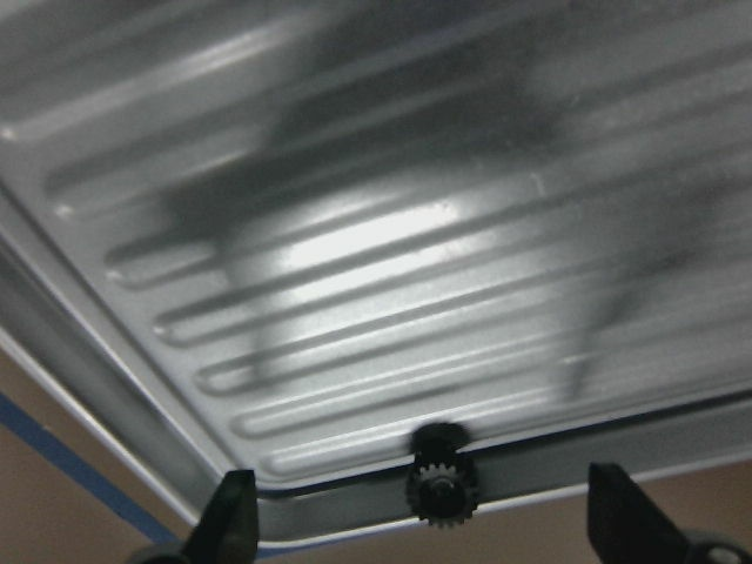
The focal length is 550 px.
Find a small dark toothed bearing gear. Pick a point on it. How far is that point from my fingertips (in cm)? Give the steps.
Where the fingertips would meet: at (418, 478), depth ≈ 16.0 cm
Small dark toothed bearing gear: at (442, 481), depth ≈ 15.6 cm
Ahead = object depth - fingertip depth = 15.6 - 16.0 = -0.4 cm
Right of the fingertips ≈ 0.6 cm
Down from the fingertips ≈ -0.1 cm
Straight-line distance = √(ahead² + right² + down²) = √((-0.4)² + 0.6² + (-0.1)²) = 0.7 cm
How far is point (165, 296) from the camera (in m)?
0.13
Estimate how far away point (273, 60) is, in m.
0.10
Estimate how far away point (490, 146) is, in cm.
11.0
